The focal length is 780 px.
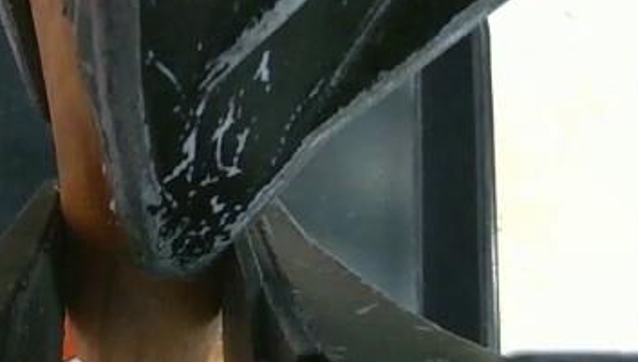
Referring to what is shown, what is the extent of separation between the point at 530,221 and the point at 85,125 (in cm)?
22.7

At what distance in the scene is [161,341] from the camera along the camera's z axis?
0.132 meters

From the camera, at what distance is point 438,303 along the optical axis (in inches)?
10.88

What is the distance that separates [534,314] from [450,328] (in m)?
0.040

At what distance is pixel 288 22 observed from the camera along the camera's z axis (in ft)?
0.285

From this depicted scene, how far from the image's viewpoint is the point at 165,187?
0.092 meters

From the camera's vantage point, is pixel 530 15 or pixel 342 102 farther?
pixel 530 15

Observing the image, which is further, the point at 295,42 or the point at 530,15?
the point at 530,15

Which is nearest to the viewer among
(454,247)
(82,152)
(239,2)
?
(239,2)

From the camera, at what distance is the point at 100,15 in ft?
0.218

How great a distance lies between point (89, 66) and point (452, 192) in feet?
0.699

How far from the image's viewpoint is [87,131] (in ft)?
0.335

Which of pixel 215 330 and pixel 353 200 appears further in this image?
pixel 353 200

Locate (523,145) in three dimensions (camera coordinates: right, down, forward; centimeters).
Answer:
(7.2, -1.4, 30.7)

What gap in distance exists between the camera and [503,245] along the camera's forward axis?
11.69 inches

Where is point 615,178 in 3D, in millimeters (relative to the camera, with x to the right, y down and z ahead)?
(106, -2, 317)

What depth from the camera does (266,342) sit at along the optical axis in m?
0.085

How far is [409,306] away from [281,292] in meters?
0.191

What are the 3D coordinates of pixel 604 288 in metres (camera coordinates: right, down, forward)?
(0.098, 0.037, 0.307)

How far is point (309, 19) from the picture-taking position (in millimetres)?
89

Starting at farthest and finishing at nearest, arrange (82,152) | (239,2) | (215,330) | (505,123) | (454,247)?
(505,123) → (454,247) → (215,330) → (82,152) → (239,2)

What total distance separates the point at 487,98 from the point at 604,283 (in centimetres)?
8.2
